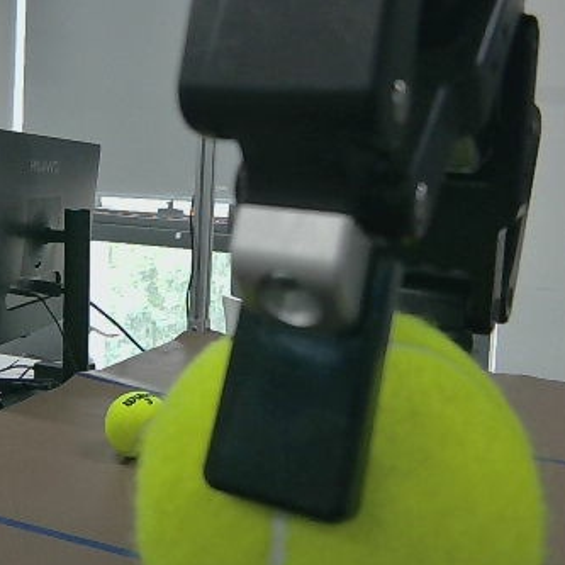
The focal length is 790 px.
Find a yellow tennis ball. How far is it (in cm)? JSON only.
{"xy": [133, 409], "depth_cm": 80.6}
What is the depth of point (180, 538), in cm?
11.8
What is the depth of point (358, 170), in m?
0.100
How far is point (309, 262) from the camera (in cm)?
10.3
